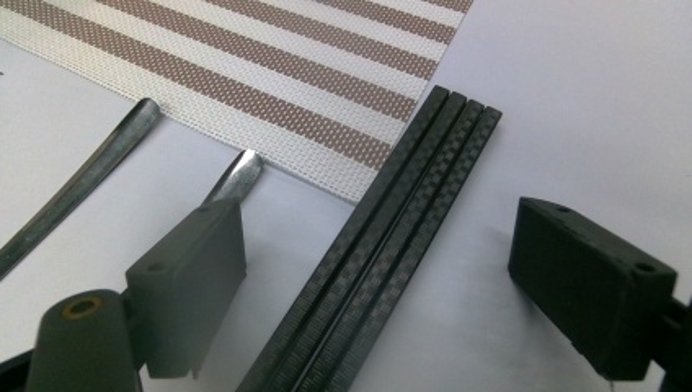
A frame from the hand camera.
which is nearer, the point at (462,23) or the point at (523,280) Answer: point at (523,280)
How far does the camera sit from the point at (433,296) (inches)? Roughly is fine. Number only. Answer: 4
How far back from the lens is the point at (363,307) (inches)? Roughly is fine. Number only. Answer: 4
Estimate depth: the point at (284,131). (Unit: inches) Roughly is fine. Number only. Answer: 5
Checking: how far is the point at (676,198) from my camera right now (inches)? Roughly is fine. Number only. Answer: 4
camera to the point at (139,108) distance pls
(Unit: inches) Roughly is fine. Number only. Answer: 5
Can you estimate how far the point at (523,280) is from the point at (433,296) (inches)? Roughly is fine. Number only. Answer: 1
